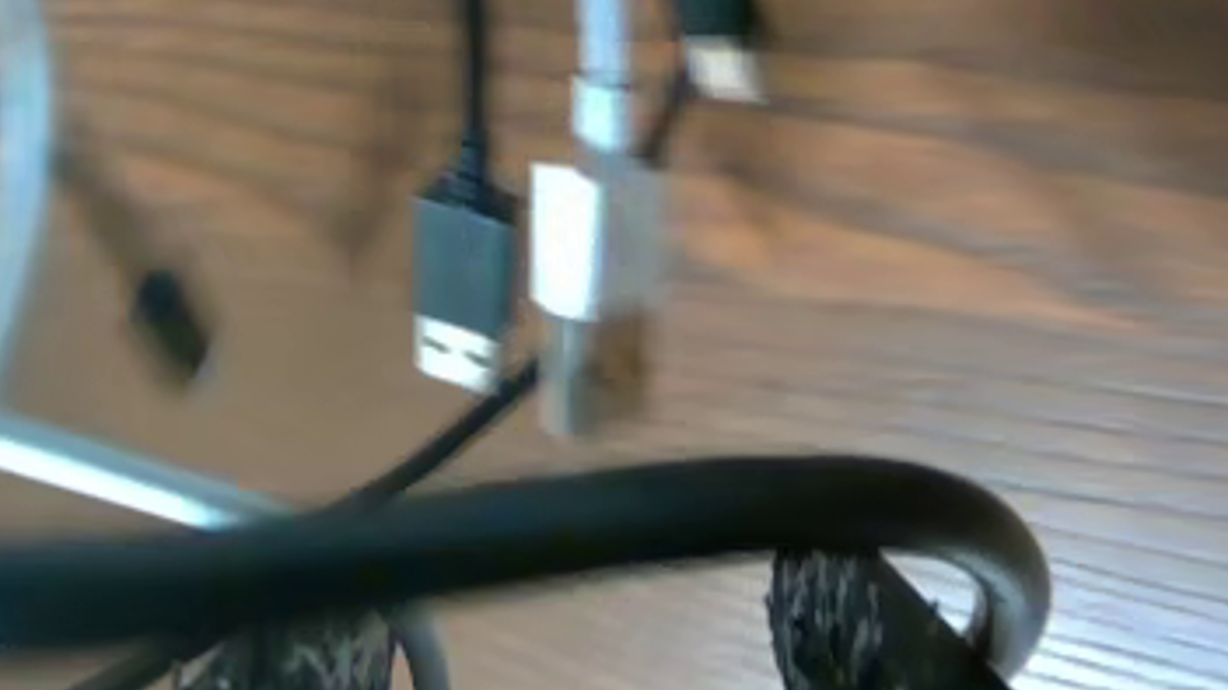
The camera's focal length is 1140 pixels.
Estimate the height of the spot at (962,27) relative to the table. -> Approx. 0.000 metres.
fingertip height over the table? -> Approx. 0.111 metres.
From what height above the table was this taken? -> Approx. 0.189 metres.
